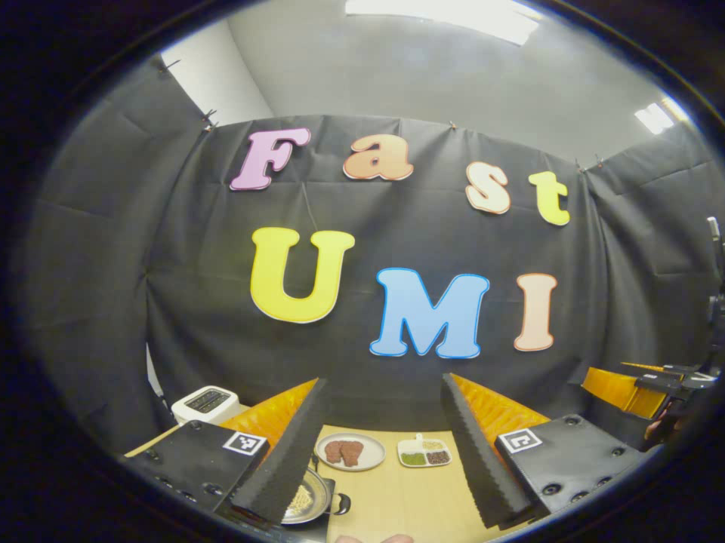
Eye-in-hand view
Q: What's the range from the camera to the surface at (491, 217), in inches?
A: 30.7 inches
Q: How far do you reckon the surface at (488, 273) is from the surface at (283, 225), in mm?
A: 724 millimeters
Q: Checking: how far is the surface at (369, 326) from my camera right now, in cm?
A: 72.1 centimeters
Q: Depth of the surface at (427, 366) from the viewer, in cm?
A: 69.9 centimeters
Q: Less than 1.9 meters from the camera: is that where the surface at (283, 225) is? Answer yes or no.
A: yes
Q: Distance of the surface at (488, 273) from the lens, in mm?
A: 739 millimeters
